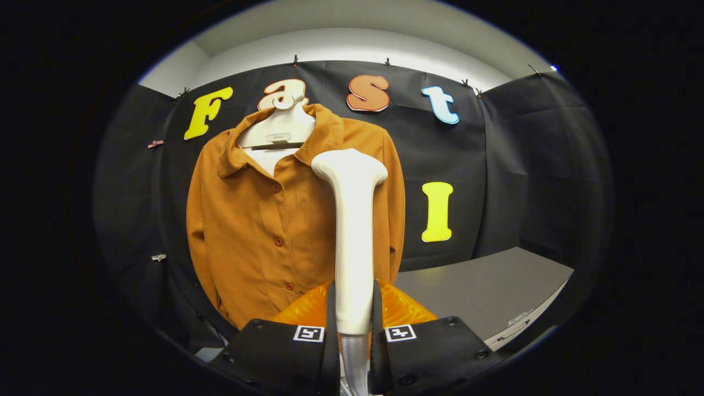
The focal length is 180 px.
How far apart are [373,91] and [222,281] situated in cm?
95.7

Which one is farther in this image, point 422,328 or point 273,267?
point 273,267

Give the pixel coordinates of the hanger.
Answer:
(279, 129)

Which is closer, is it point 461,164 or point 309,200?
point 309,200

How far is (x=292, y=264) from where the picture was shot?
0.863ft

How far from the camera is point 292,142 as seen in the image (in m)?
0.272

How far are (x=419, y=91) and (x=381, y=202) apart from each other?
2.746ft

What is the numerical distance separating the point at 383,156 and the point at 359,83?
2.234 feet

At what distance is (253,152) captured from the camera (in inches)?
10.38

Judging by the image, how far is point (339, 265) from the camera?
0.401ft

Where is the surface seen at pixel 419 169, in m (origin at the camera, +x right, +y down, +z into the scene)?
(0.275, -0.182, 0.738)

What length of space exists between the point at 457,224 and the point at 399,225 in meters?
0.670

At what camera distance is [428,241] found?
78.1cm

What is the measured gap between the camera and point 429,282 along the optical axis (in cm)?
35.7

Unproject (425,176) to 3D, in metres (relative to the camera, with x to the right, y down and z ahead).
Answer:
(0.303, -0.148, 0.745)

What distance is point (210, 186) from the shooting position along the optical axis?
0.248 m

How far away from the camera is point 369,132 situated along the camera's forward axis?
11.71 inches

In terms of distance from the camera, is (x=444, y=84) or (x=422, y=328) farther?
(x=444, y=84)
